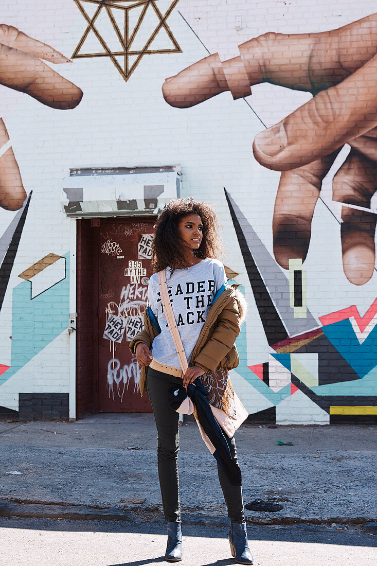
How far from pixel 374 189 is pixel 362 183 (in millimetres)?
165

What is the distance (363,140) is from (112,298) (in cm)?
391

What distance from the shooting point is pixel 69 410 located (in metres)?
7.77

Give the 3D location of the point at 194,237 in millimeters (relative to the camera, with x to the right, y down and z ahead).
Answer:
(37, -273, 3566)

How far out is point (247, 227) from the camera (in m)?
7.62

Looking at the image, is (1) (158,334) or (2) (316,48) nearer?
(1) (158,334)

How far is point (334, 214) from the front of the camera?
24.6ft

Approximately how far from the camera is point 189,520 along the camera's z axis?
420 cm

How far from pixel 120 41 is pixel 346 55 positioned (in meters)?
2.97

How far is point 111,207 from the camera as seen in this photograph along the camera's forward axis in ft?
25.0

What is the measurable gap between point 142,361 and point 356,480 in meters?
2.56

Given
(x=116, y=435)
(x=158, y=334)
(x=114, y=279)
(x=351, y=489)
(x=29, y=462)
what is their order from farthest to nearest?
(x=114, y=279) > (x=116, y=435) > (x=29, y=462) > (x=351, y=489) > (x=158, y=334)

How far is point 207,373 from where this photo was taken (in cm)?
345

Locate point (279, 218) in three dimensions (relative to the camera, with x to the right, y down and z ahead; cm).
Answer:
(116, -82, 758)

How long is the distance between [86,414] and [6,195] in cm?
317

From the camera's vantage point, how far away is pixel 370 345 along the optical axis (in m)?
7.34

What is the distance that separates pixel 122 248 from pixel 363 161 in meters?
3.39

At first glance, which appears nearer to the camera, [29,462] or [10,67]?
[29,462]

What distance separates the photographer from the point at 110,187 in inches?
298

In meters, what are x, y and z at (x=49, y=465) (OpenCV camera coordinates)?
(-1.31, 1.72, 5.59)

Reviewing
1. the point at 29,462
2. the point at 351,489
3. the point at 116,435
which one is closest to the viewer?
the point at 351,489

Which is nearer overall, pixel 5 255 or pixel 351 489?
pixel 351 489

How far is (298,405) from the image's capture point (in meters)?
7.40
